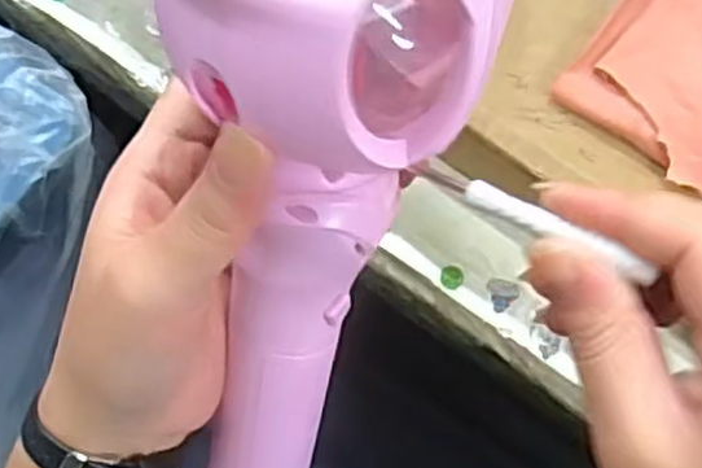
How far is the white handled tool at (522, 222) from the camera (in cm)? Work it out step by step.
Edge pixels: (416, 166), (658, 279)
Actual size across the line of sight ~ 6.9 cm
Size in pixels = sqrt((658 - 416)**2 + (279 - 166)**2) = 267 px
Focal length ~ 890 px
Distance from the camera = focal length * actual size / size in pixels = 890 * 6.9 / 267 = 23.0 cm
